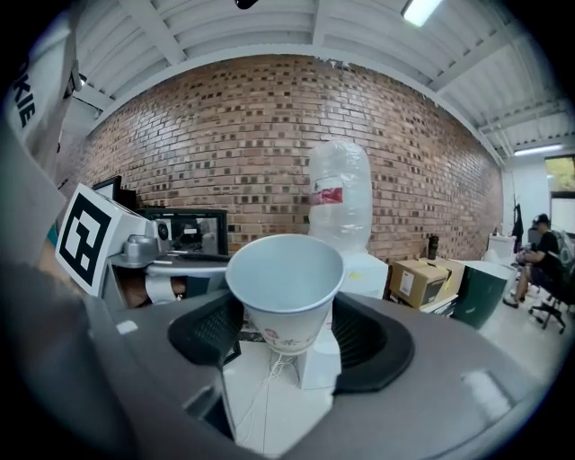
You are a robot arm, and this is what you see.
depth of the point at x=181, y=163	751 mm
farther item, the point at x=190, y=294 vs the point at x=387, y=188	The point at x=387, y=188
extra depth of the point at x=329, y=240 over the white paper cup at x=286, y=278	376 mm
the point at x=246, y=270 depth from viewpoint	87 mm
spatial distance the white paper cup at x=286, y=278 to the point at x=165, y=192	1139 mm
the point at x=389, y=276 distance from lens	866 mm
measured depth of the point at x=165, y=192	766 mm
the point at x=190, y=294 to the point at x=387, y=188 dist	1115 mm
